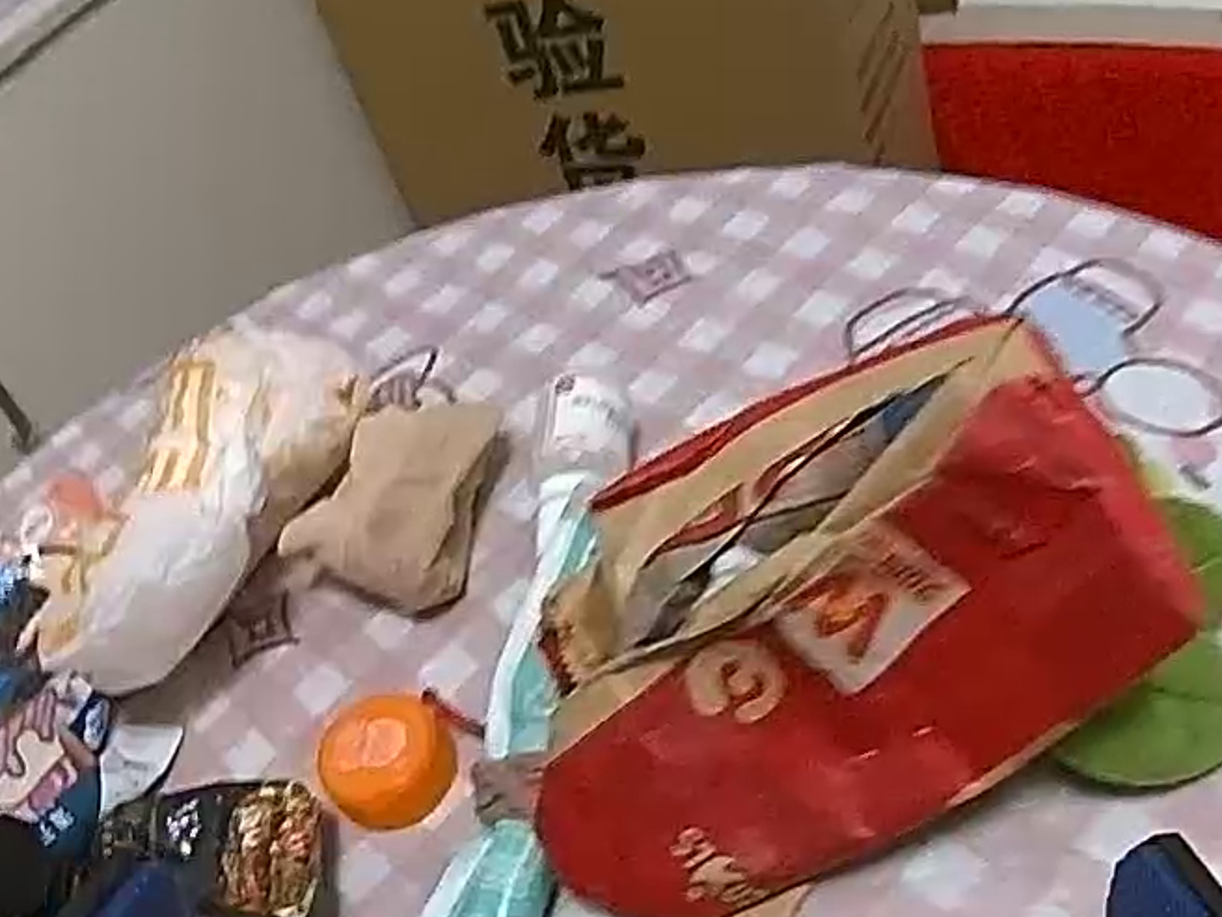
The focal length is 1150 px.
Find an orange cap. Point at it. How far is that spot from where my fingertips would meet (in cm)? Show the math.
Where the fingertips would meet: at (657, 846), depth ≈ 12.9 cm
Orange cap: at (382, 761), depth ≈ 23.9 cm
Forward = object depth - fingertip depth = 23.9 - 12.9 = 11.0 cm
Right of the fingertips ≈ -5.8 cm
Down from the fingertips ≈ 1.3 cm
Total distance = √(forward² + right² + down²) = √(11.0² + (-5.8)² + 1.3²) = 12.5 cm
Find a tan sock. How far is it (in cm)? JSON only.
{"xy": [410, 500], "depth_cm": 27.2}
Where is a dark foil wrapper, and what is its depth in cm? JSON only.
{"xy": [243, 854], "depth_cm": 22.5}
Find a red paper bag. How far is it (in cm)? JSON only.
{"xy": [867, 649], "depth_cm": 18.3}
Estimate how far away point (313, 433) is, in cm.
29.5
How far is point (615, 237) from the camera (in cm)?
37.1
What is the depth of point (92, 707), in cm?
28.8
